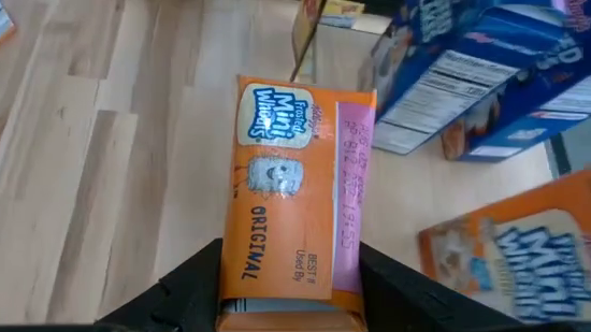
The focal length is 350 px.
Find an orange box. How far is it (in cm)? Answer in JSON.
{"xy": [289, 277], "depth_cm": 8.0}
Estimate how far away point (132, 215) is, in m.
0.356
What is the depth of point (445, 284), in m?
0.206
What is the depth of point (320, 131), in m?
0.097
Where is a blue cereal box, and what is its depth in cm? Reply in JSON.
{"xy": [541, 104], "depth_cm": 18.9}
